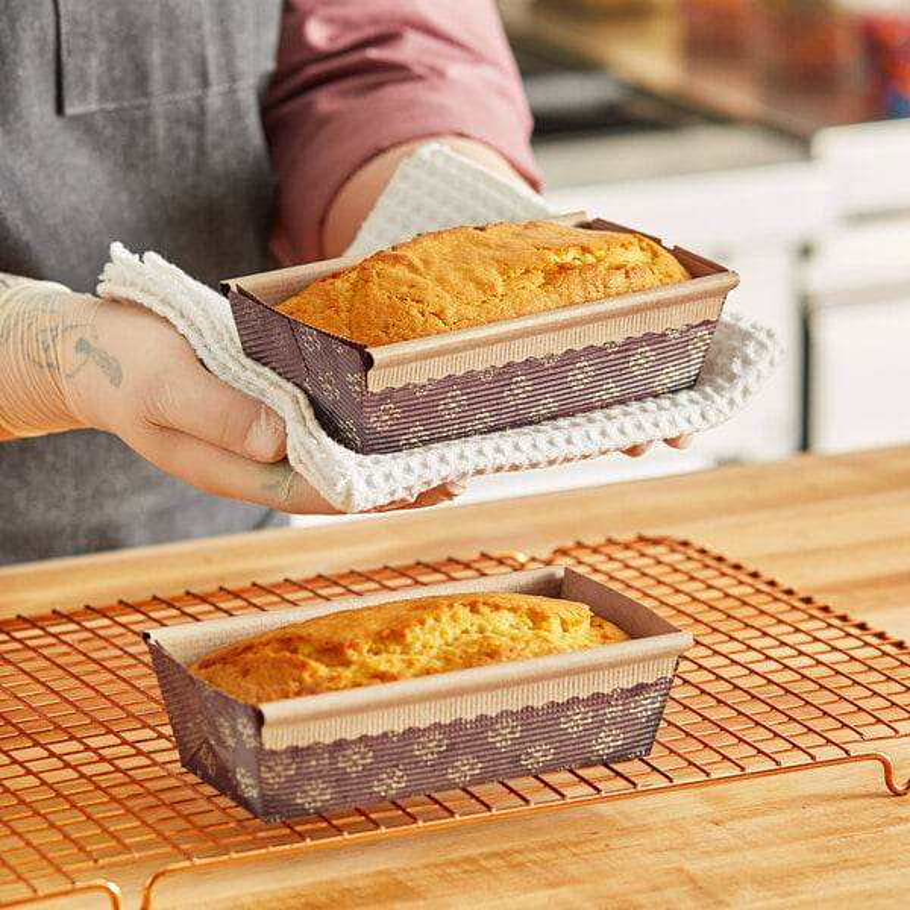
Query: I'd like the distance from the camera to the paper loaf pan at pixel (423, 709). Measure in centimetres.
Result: Approx. 86.7 centimetres
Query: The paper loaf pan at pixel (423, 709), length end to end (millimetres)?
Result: Approx. 165 millimetres
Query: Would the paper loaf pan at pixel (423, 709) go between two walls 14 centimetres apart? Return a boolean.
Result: True
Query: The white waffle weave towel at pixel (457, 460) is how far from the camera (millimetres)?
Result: Approx. 905 millimetres
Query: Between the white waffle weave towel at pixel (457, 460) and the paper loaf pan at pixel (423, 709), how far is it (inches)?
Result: Approx. 3.6 inches
